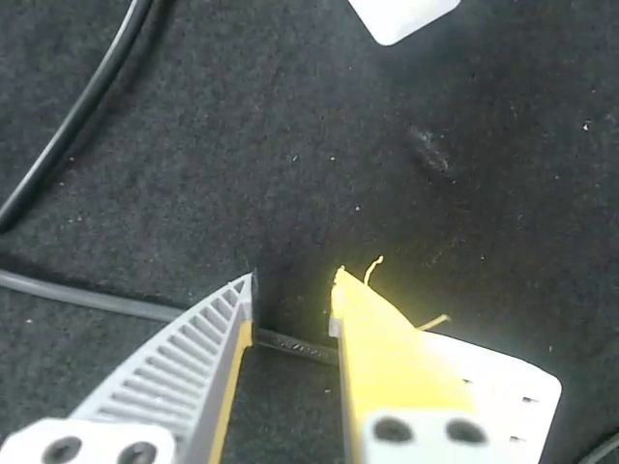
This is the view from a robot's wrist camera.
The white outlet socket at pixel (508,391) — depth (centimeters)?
13
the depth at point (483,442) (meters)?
0.07
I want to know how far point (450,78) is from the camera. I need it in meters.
0.15
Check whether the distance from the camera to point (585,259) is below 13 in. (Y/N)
Y.
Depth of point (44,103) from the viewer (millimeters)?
127
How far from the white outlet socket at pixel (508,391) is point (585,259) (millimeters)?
60
